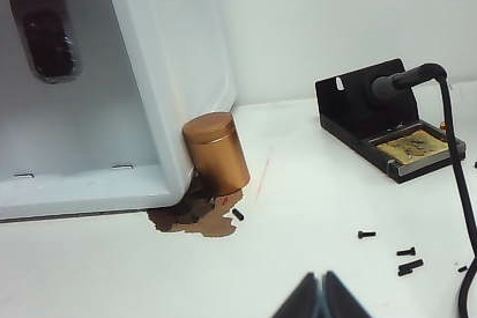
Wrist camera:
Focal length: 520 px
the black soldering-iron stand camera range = 53.5 cm.
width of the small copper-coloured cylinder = 4.6 cm.
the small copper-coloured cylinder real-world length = 7.7 cm.
